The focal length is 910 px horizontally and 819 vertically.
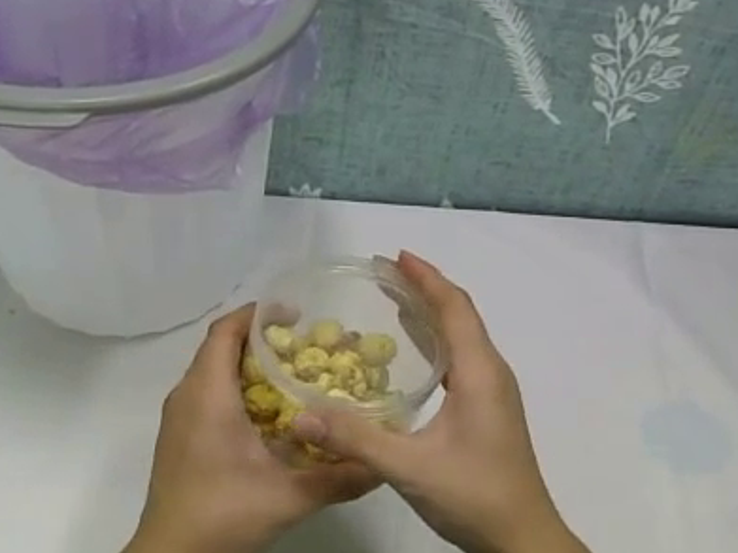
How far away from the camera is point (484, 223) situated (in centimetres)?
78.9

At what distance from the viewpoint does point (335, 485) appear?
465 mm

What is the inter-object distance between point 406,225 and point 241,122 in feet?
1.042

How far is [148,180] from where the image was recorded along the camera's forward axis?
0.459 metres

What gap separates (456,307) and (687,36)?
1.134 feet

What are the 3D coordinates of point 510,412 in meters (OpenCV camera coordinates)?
(0.065, 0.069, 0.440)

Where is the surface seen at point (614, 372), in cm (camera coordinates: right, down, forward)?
(18.2, 7.7, 70.7)

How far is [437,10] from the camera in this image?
65.7 centimetres

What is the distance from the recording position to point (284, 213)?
2.492 ft

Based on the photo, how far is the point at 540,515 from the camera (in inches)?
16.93

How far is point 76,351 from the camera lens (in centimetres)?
65.2

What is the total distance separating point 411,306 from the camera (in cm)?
49.4

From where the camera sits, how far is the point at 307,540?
585mm

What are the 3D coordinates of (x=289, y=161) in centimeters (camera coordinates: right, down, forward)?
(-6.7, -10.8, 76.5)
